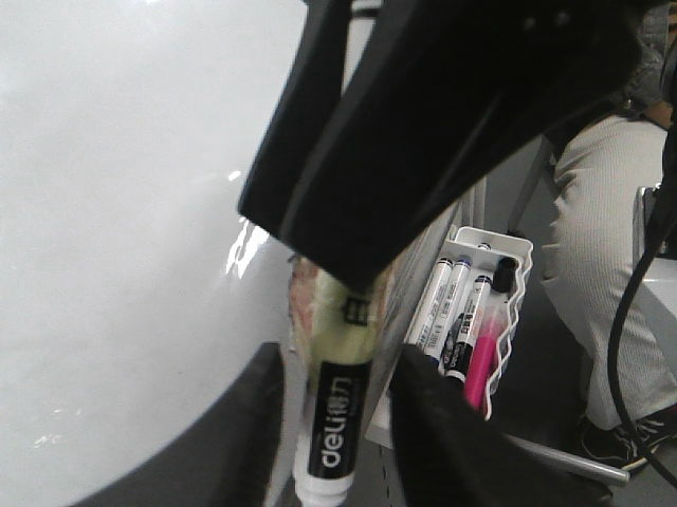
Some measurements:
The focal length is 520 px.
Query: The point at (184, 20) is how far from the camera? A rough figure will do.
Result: About 25 cm.
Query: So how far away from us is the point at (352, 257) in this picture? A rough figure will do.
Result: About 11 cm.
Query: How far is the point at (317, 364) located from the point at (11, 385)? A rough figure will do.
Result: About 10 cm.
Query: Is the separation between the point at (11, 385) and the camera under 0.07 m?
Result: No.
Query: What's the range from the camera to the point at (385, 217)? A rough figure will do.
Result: About 11 cm.
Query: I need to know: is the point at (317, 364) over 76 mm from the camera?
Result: Yes.
